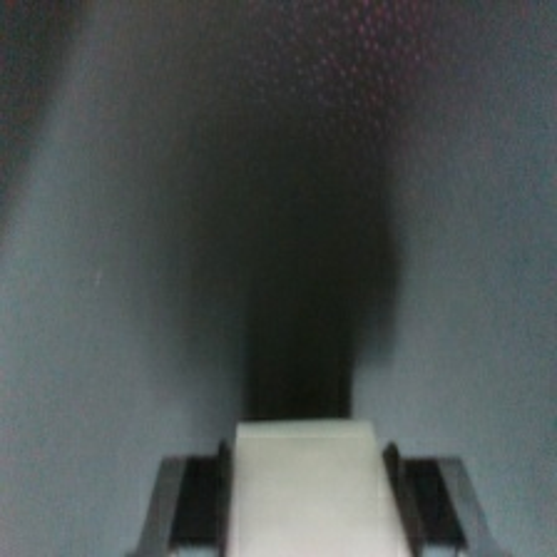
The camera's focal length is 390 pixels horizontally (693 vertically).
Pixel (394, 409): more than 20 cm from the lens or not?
No

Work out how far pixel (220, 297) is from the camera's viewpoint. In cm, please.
10.9 cm

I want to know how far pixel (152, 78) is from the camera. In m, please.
0.097 m

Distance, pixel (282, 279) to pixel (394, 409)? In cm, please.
4.1 cm

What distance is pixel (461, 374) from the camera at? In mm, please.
116 mm

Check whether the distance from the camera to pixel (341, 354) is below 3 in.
No

